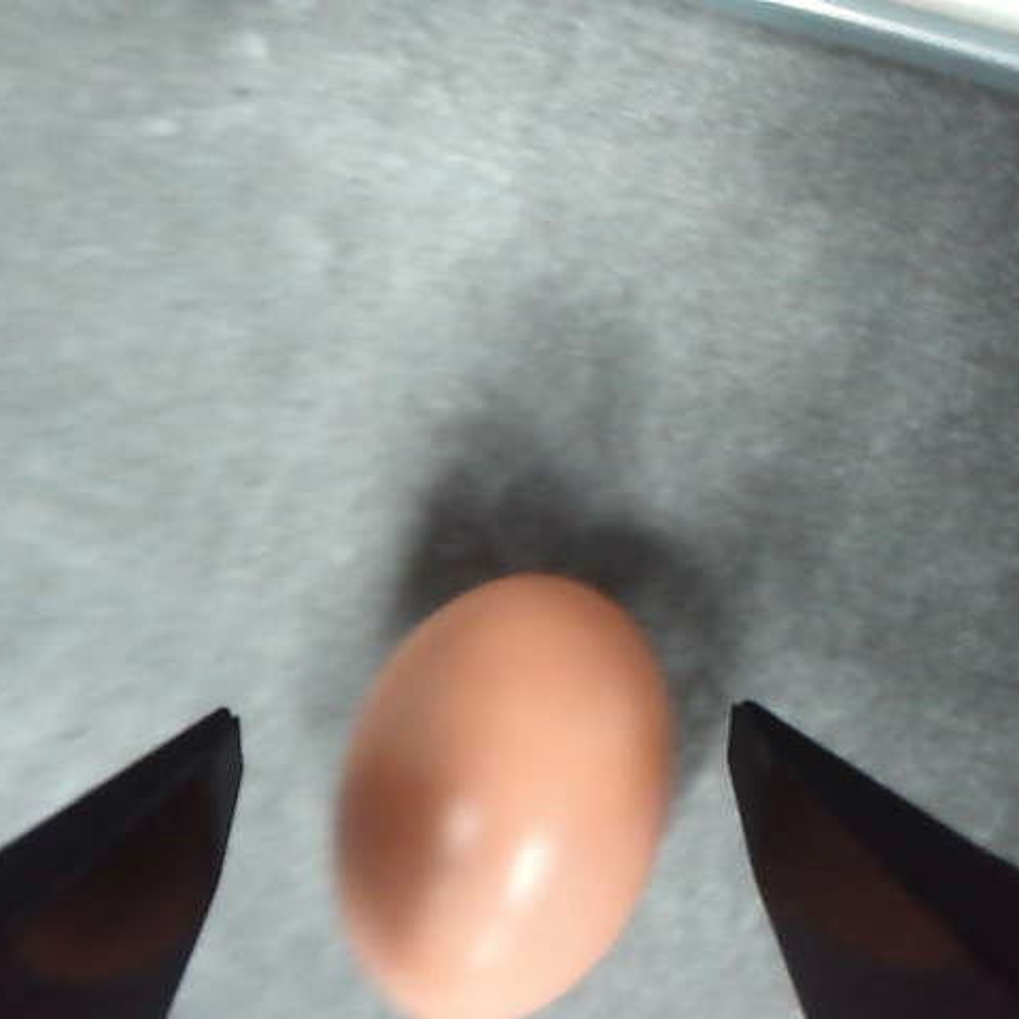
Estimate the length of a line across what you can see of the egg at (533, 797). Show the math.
Physical size ≈ 4.2 cm
Edge pixels: (340, 797), (667, 797)
Apparent size = 667 - 340 = 327 px
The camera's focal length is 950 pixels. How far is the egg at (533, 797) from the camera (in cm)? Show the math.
Distance from the camera = focal length × physical size / apparent size = 950 × 4.2 / 327 = 12.2 cm
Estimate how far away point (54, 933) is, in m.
0.08
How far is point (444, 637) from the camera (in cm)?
12.4
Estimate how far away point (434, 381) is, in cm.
15.5
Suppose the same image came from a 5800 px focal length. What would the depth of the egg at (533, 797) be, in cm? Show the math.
Distance from the camera = focal length × physical size / apparent size = 5800 × 4.2 / 327 = 74.5 cm
